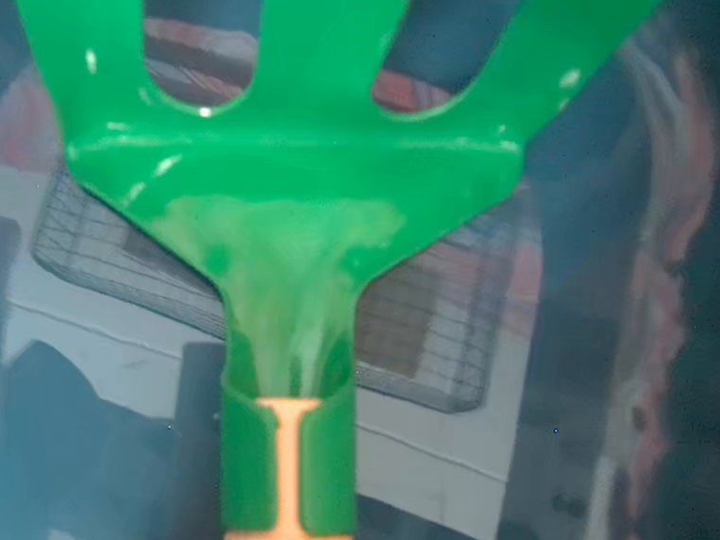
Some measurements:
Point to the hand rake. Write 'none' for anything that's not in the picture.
(293,176)

